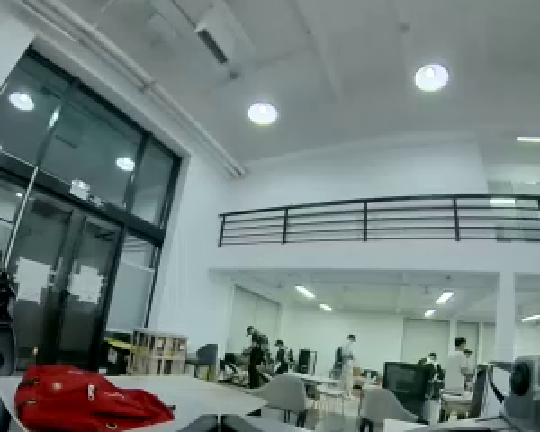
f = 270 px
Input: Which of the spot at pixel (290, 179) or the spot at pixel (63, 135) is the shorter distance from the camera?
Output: The spot at pixel (63, 135)
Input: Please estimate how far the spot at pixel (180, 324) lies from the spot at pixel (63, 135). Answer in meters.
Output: About 3.79 m
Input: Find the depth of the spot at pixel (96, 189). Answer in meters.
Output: About 3.79 m
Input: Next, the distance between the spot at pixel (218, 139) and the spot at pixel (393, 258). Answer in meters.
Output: About 4.19 m
